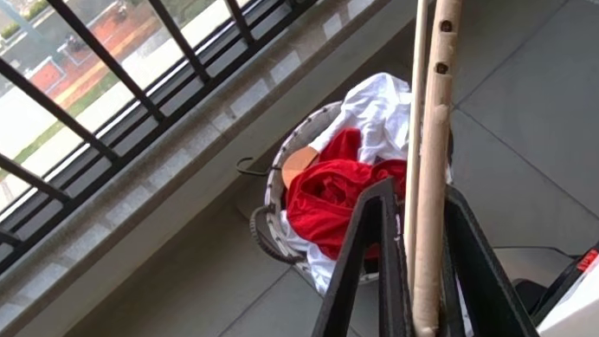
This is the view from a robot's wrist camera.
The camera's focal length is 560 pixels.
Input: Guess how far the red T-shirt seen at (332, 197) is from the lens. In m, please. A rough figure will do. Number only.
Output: 1.0
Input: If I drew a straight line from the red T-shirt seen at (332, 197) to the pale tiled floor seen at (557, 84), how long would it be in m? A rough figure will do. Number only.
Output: 0.8
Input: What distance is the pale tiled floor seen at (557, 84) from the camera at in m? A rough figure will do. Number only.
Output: 1.5
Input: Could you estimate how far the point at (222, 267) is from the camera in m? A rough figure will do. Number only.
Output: 1.5
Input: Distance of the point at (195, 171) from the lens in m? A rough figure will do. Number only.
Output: 1.3
